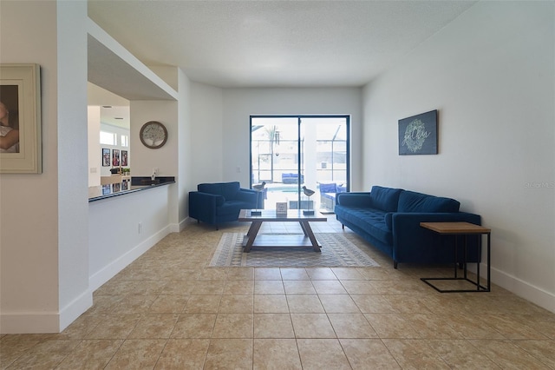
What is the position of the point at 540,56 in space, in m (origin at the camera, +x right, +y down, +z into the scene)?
(2.20, -1.08, 2.39)

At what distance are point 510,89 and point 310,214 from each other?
2611 mm

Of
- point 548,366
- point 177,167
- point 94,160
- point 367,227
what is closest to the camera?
point 548,366

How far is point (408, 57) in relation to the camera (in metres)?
4.47

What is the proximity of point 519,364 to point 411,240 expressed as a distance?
58.2 inches

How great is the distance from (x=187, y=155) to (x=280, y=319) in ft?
13.8

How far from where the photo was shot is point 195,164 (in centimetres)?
605

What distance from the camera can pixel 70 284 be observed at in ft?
6.95

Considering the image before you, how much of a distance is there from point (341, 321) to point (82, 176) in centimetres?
229

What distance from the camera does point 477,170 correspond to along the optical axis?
3.08 metres

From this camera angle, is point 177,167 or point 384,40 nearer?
point 384,40

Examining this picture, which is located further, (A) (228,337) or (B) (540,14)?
(B) (540,14)

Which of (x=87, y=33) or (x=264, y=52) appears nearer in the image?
(x=87, y=33)

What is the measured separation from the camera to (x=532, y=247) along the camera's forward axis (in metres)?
2.48

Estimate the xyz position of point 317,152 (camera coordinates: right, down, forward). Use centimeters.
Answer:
(96, -78, 681)

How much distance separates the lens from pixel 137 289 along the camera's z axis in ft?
8.87

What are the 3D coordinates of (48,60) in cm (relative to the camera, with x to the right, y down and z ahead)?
(-156, -85, 195)

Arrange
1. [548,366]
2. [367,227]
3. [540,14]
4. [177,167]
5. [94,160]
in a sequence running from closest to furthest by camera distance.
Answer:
[548,366]
[540,14]
[367,227]
[177,167]
[94,160]

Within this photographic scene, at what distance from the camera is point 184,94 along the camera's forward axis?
17.5 ft

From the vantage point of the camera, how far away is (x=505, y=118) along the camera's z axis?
2.73 meters

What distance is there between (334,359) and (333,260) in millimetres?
1928

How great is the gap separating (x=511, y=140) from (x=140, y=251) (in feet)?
14.1

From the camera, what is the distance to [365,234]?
4016 mm
